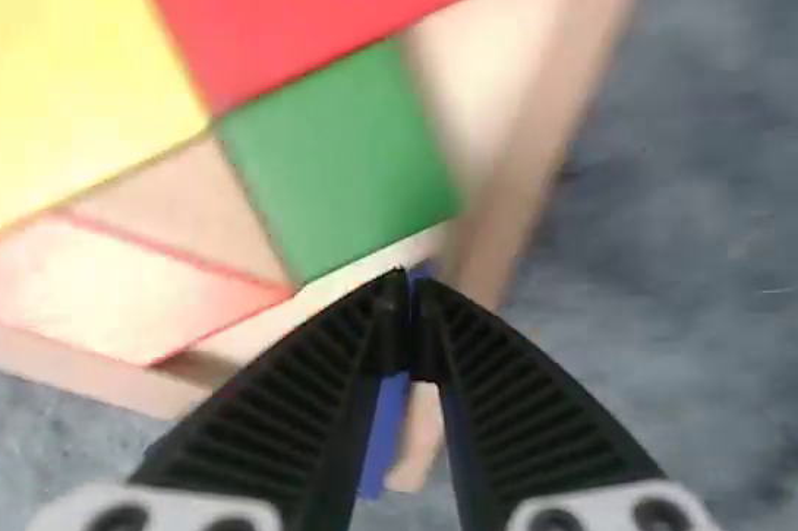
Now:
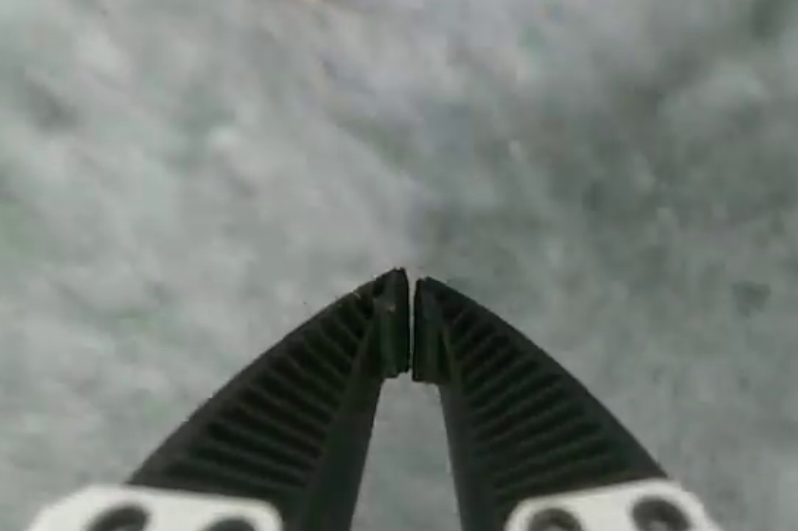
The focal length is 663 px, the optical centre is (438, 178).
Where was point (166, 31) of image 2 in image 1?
hidden
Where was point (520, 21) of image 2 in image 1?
hidden
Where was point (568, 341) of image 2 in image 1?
out of view
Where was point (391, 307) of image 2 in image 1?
on the gripper
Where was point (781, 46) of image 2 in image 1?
[792, 486]
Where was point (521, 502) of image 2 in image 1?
on the gripper
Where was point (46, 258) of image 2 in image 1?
out of view
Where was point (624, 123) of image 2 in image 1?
out of view
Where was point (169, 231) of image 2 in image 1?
out of view
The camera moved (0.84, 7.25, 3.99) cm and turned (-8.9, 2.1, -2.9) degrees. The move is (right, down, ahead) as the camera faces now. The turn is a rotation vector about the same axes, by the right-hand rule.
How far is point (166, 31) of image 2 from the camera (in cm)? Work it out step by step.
In image 1: hidden, so can't triangulate
Depth by eye ≈ 11.8 cm
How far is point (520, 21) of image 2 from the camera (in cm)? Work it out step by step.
In image 1: hidden, so can't triangulate
Depth by eye ≈ 11.9 cm
